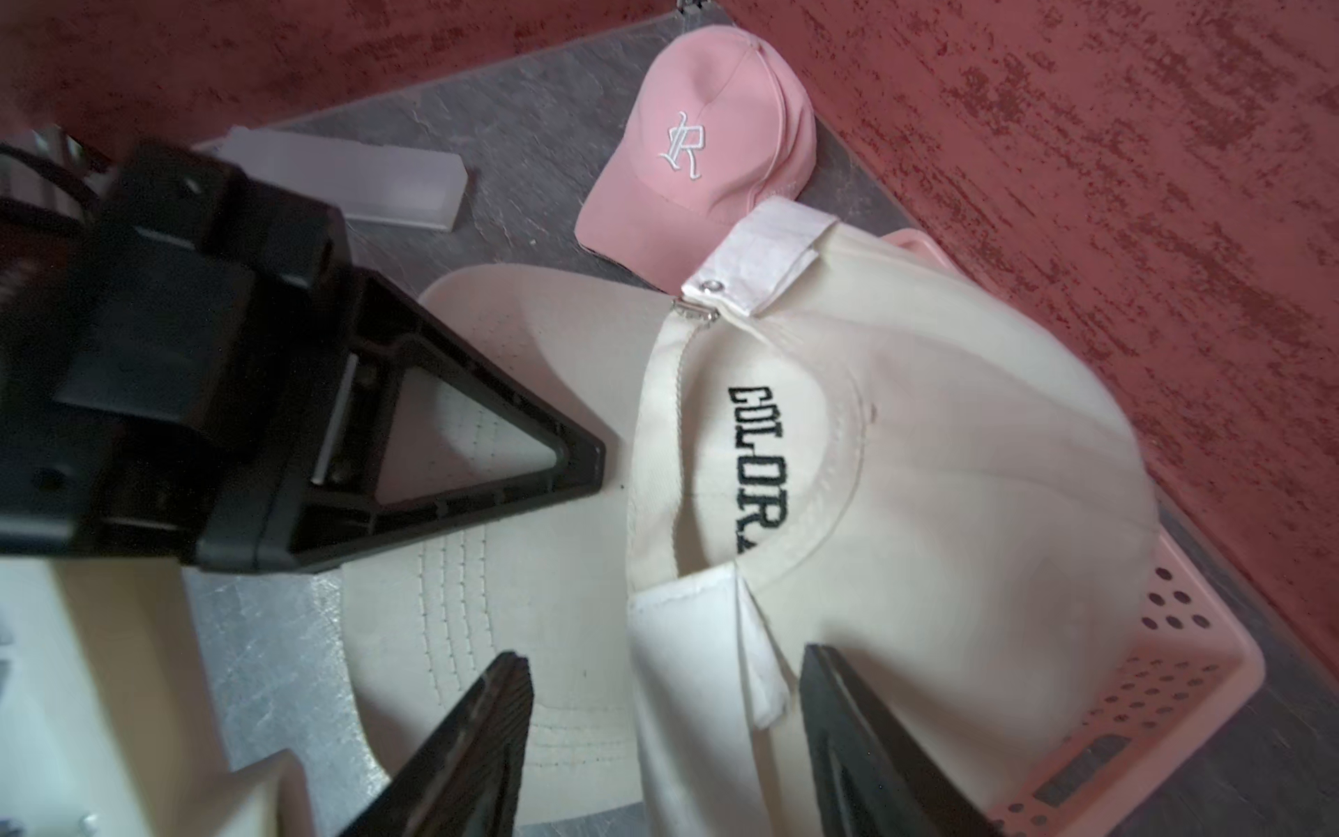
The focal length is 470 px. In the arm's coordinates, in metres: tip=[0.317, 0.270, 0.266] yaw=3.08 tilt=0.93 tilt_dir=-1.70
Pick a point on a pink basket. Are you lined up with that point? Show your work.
Pink basket: pixel (1192, 672)
Going straight down, the gripper lands at: (657, 674)
Error right in the image ≈ 0.346 m
Error up in the image ≈ -0.002 m
Image right, in the arm's axes = (cos(yaw), sin(yaw)) = (cos(3.08), sin(3.08)) = (-0.998, 0.062)
Image up, in the arm's axes = (-sin(yaw), cos(yaw)) = (-0.062, -0.998)
Move = error right × image right + error up × image up = 0.346 × (-0.998, 0.062) + (-0.002) × (-0.062, -0.998) = (-0.345, 0.023) m
New position = tip + move = (0.317, 0.270) + (-0.345, 0.023) = (-0.028, 0.293) m
Distance to move = √((-0.345)² + 0.023²) = 0.346 m
Lined up (within 0.02 m)? 0.346 ≥ 0.02, so no
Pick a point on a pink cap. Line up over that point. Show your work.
Pink cap: pixel (718, 144)
Going straight down, the gripper lands at: (657, 674)
Error right in the image ≈ 0.060 m
Error up in the image ≈ 0.371 m
Image right, in the arm's axes = (cos(yaw), sin(yaw)) = (cos(3.08), sin(3.08)) = (-0.998, 0.062)
Image up, in the arm's axes = (-sin(yaw), cos(yaw)) = (-0.062, -0.998)
Move = error right × image right + error up × image up = 0.060 × (-0.998, 0.062) + 0.371 × (-0.062, -0.998) = (-0.083, -0.367) m
New position = tip + move = (0.317, 0.270) + (-0.083, -0.367) = (0.234, -0.097) m
Distance to move = √((-0.083)² + (-0.367)²) = 0.376 m
Lined up before moving (within 0.02 m)? 0.376 ≥ 0.02, so no
